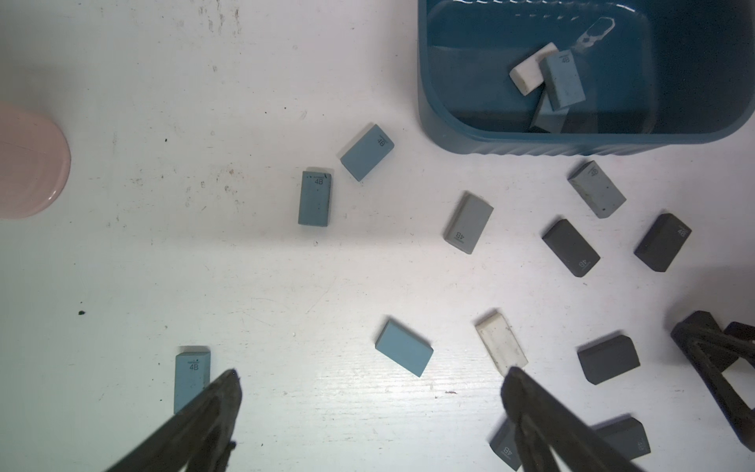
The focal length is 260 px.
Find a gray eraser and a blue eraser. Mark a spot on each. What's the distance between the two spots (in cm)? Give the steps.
Gray eraser: at (591, 182), depth ≈ 23.7 cm
Blue eraser: at (360, 159), depth ≈ 23.4 cm
Gap in the image plane ≈ 20.8 cm
Depth gap = 23.7 - 23.4 = 0.3 cm
Straight-line distance = √(gap in the image plane² + depth gap²) = √(20.8² + 0.3²) = 20.8 cm
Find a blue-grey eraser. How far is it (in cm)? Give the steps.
Position in the image: (399, 345)
Edge pixels: (382, 333), (427, 363)
Size in pixels = √((427 - 382)² + (363 - 333)²) = 54 px
Actual size ≈ 4.5 cm
Depth = focal length · actual size / size in pixels = 260 · 4.5 / 54 = 21.7 cm
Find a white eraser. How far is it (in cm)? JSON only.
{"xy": [525, 74], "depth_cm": 23.6}
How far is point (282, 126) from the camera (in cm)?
24.2
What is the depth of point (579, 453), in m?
0.062
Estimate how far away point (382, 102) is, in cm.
24.5
